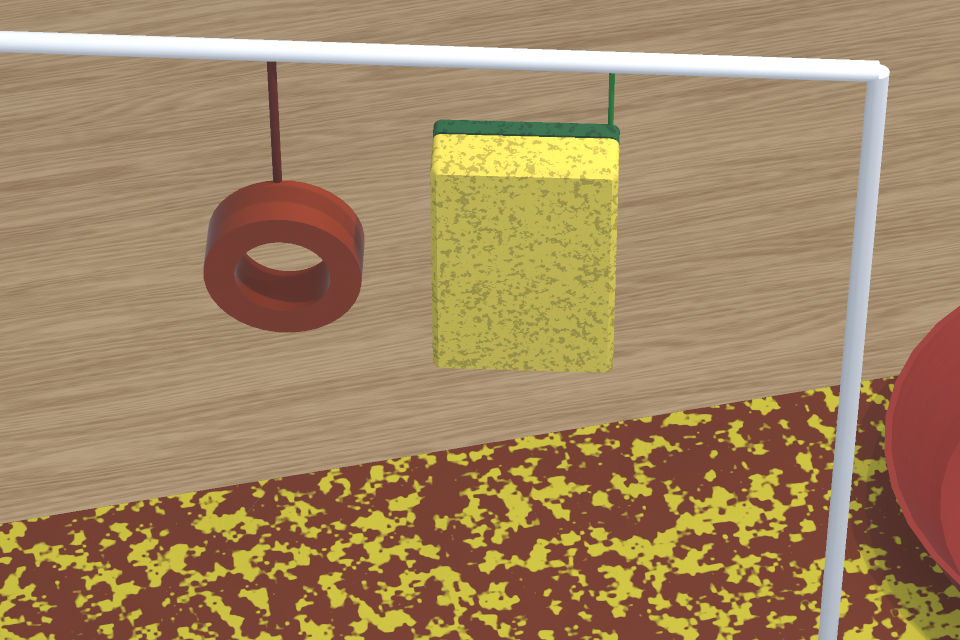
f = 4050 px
What's the range from the camera to the sponge seen at (524, 245)? Answer in a sentence. That's 4.3 feet.
Pixel (935, 554) is further than pixel (839, 532) by how much? Tell me briefly. Roughly 0.8 feet.
Depth estimate for pixel (735, 276), please. Answer in a sentence. Its depth is about 10.1 feet.
What is the Euclidean distance between pixel (778, 43) and the sponge seen at (524, 245)? Tell me briefly. Estimated: 6.4 feet.
Looking at this photo, what's the depth of pixel (935, 430)? Tell me briefly. Somewhere near 5.8 feet.
Could you estimate how far pixel (402, 64) is from the camera? Tell me briefly. Around 4.3 feet.
which is deeper pixel (778, 43) or pixel (512, 194)
Answer in a sentence. My answer is pixel (778, 43).
distance pixel (935, 554) and pixel (402, 64)
Tell me briefly. Best guess: 1.5 feet.
